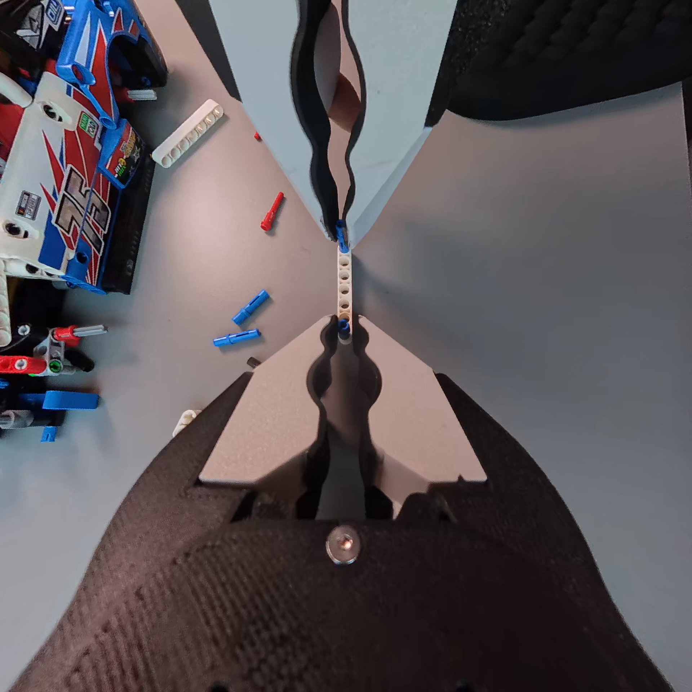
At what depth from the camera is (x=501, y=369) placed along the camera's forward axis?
0.147m

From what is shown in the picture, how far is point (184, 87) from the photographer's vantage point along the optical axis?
19.8 centimetres

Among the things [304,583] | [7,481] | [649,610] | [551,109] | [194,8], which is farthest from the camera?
[551,109]

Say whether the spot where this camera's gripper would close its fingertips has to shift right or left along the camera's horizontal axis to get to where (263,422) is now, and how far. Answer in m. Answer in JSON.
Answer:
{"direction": "left", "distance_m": 0.022}

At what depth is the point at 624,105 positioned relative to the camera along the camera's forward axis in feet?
0.584

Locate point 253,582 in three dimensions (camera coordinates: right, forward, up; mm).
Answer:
(-15, 46, -37)

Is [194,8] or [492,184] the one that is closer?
[194,8]

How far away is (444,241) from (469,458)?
13.1cm

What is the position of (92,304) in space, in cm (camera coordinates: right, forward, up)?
(-14.4, 16.5, 2.4)

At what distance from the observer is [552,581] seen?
4.9 cm

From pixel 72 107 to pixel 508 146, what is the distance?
0.782ft

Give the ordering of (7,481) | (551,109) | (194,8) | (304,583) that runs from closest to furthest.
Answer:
1. (304,583)
2. (194,8)
3. (7,481)
4. (551,109)

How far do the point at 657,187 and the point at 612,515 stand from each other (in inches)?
7.06

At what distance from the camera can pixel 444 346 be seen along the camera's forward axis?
0.496 ft

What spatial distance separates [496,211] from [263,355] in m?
0.155

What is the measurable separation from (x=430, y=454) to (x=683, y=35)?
280 millimetres

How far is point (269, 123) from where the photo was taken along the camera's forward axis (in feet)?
0.313

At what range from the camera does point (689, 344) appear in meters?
0.145

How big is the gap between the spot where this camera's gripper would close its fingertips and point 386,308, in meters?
0.023

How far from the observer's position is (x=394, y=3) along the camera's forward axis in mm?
67

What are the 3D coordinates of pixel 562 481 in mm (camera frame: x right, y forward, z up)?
(100, 134, -63)

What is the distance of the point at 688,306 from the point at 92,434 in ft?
1.025

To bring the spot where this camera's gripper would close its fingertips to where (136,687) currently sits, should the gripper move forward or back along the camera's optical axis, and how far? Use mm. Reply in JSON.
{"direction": "back", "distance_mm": 116}

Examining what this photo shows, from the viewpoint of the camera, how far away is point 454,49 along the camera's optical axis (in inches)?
2.82

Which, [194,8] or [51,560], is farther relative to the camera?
[51,560]

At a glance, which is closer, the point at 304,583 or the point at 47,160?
the point at 304,583

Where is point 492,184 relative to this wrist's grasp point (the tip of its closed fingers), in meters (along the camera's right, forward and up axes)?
(0.086, 0.018, 0.081)
